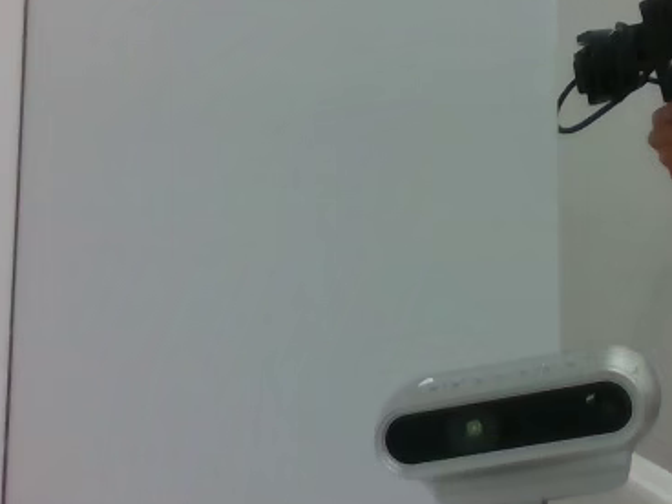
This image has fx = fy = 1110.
1. In this picture, how far from the camera is point (35, 490), in millimeters? Reply in plain English.
803 millimeters, roughly.
2. In this picture, how far from the camera is point (190, 486), in millimeters? Reply in plain English.
789 millimeters, roughly.
3. In this picture, how far from the camera is point (280, 154), in millimeters? Reply in plain English.
805 millimeters, roughly.
4. In this picture, how far from the camera is point (324, 351), in millimeters? Reply in plain English.
784 millimeters, roughly.
5. In this picture, how far from the camera is point (630, 13), in millimeters? Reply in plain English.
1722 millimeters, roughly.
6. In this picture, how far from the camera is point (388, 367), in millimeters? Reply in plain English.
776 millimeters, roughly.
7. From where this photo was taken, how far away is point (658, 167), in millimeters? Reply in plain English.
Roughly 1694 millimeters from the viewpoint.
8. Please compute the straight-line distance between point (630, 13) and point (388, 367). In millimeters, please. Reply in plain English.
Somewhere around 1134 millimeters.
